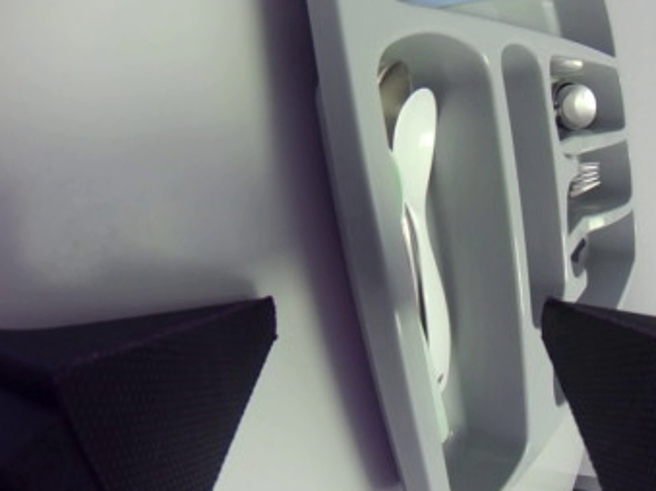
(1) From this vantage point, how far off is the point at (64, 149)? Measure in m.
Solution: 0.084
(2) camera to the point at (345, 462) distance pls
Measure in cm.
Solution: 14.9
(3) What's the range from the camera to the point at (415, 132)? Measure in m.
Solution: 0.145
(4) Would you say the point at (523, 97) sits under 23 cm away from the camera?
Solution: yes
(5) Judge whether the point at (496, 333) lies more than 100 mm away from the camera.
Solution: yes
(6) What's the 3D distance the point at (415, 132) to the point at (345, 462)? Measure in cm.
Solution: 12.2
